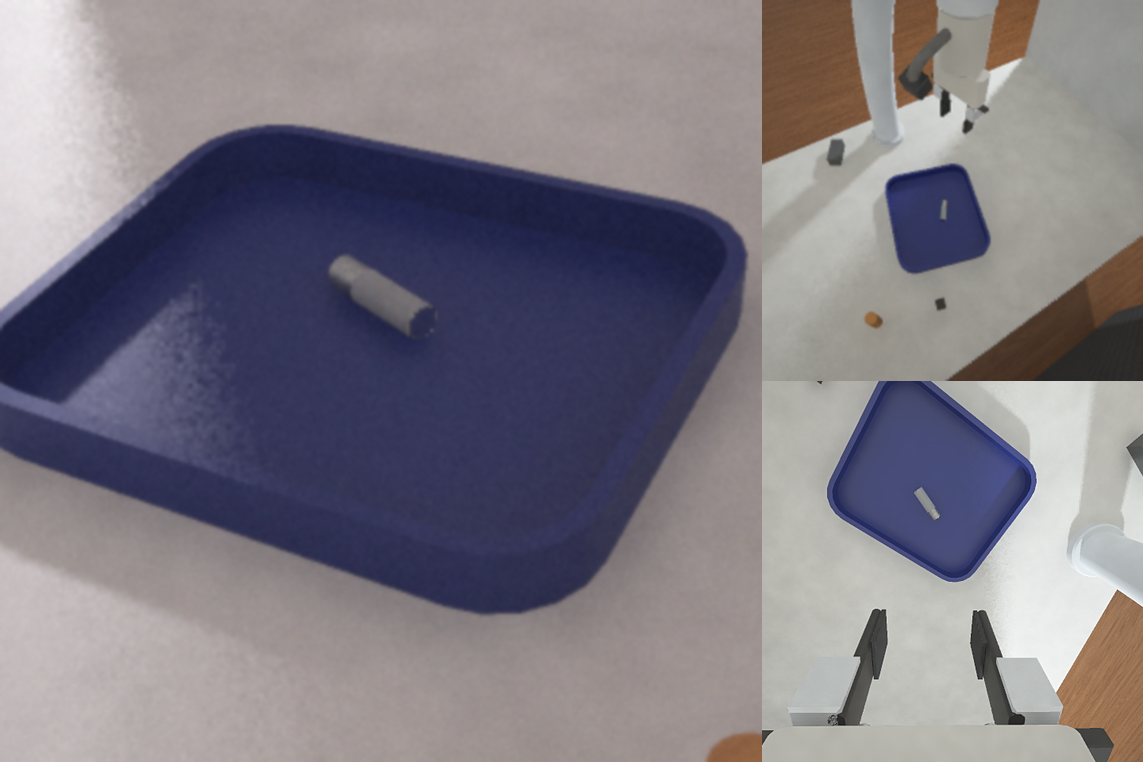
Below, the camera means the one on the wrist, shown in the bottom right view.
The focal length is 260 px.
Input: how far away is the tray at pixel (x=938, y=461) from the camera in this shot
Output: Approximately 37.1 cm
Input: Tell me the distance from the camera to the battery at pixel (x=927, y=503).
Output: Approximately 37.7 cm
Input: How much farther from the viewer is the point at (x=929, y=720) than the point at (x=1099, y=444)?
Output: Approximately 17.1 cm
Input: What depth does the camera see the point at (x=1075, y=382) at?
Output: Approximately 35.6 cm
